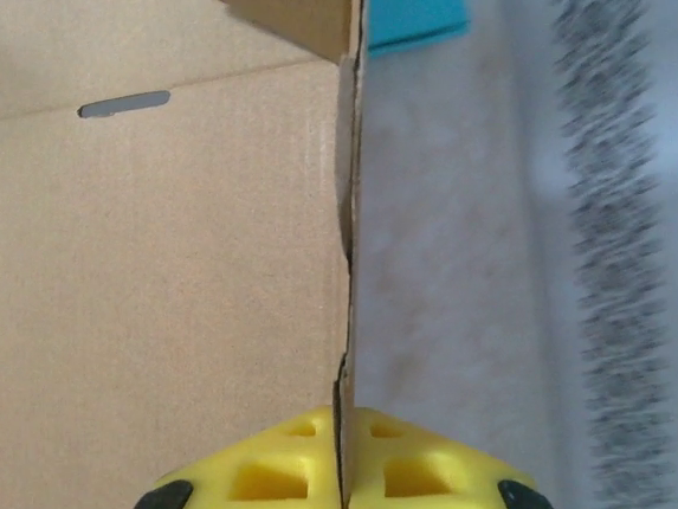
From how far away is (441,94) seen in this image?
0.375m

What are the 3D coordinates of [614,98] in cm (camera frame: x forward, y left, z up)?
(41.1, -24.5, 13.8)

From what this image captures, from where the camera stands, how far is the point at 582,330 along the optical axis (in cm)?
49.3

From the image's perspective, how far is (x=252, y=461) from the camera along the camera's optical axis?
0.232 ft

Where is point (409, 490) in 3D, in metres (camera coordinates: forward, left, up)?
(0.073, -0.011, -0.037)

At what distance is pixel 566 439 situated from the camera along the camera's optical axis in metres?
0.544

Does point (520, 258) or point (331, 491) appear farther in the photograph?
point (520, 258)

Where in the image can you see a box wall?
(347, 264)

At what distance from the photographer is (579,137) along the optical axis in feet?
1.442

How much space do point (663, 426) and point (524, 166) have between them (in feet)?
0.973

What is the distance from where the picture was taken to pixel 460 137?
1.293 ft

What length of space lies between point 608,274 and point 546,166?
12.3 centimetres

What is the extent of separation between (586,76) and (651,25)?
0.191 ft

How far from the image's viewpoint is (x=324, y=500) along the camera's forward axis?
0.199 ft

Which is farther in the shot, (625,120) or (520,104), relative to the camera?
(520,104)

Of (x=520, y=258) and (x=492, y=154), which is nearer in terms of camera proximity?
(x=492, y=154)

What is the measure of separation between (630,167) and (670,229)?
6.4 centimetres

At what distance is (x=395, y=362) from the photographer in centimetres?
34.8
